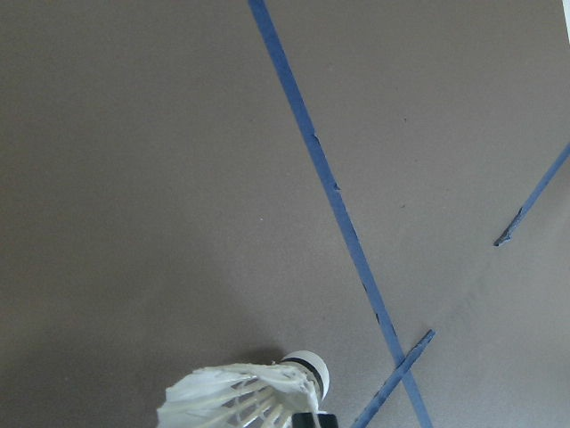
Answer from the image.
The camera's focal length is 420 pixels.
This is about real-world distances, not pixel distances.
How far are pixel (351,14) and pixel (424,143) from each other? 104 mm
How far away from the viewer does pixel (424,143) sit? 304 mm
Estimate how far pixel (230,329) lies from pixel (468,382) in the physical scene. 241 mm
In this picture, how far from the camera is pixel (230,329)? 204 mm
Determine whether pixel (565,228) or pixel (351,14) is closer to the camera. pixel (351,14)
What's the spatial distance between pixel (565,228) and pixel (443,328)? 263 mm
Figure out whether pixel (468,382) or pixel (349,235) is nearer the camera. pixel (349,235)
